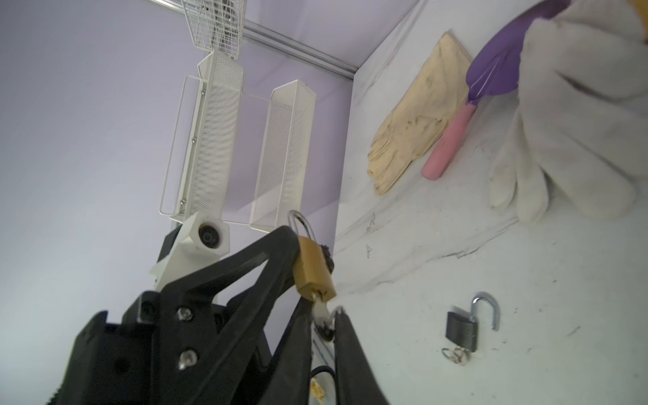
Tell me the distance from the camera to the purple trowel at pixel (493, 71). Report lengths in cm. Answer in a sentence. Its depth is about 25.2 centimeters.
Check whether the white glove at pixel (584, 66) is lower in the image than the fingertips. No.
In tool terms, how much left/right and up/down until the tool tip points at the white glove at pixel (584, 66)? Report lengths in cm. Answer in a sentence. Move 22.2 centimeters right and 9.2 centimeters up to align with the white glove at pixel (584, 66).
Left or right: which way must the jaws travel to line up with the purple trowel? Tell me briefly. The purple trowel? right.
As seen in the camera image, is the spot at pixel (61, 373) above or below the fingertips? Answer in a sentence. The spot at pixel (61, 373) appears below the fingertips in the camera image.
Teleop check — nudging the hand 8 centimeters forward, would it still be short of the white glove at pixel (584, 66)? Yes
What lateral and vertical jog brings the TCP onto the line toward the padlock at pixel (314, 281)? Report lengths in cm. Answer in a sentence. The offset is 0.1 centimeters left and 1.2 centimeters up.
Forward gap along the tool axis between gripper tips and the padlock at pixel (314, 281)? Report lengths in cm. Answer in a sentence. That'd be 1.1 centimeters.
